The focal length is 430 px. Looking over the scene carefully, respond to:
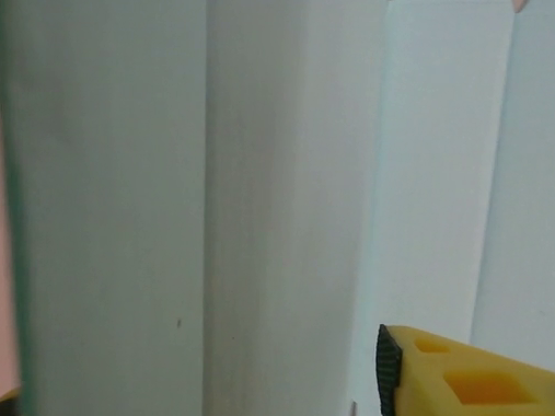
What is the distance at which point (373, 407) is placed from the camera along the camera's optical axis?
176 millimetres

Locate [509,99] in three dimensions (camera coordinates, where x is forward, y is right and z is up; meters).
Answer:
(0.133, 0.074, 0.035)

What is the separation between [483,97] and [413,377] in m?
0.102

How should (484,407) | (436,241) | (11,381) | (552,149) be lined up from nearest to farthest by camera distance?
(484,407), (552,149), (436,241), (11,381)

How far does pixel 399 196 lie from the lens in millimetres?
154

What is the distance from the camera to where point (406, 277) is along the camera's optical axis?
0.158 m

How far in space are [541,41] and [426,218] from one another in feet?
0.218

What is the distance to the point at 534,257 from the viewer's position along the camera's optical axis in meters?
0.138

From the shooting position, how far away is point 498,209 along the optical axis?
140 millimetres

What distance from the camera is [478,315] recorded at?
0.491ft

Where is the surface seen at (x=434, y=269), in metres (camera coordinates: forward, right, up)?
(0.153, 0.056, -0.022)

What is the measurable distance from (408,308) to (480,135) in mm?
67

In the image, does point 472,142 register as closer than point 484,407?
No

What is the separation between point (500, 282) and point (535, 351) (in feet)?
0.085

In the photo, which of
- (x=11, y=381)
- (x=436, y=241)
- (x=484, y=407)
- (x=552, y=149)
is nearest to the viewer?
(x=484, y=407)

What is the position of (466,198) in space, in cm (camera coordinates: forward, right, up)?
(14.4, 6.4, 0.3)

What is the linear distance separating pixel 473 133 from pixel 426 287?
0.188 feet

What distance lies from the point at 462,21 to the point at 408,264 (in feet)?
0.279

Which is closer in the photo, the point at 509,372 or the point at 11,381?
the point at 509,372

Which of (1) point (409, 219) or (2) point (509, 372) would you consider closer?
(2) point (509, 372)

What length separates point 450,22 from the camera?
136mm

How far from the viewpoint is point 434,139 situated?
145mm

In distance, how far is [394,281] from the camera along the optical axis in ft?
0.527
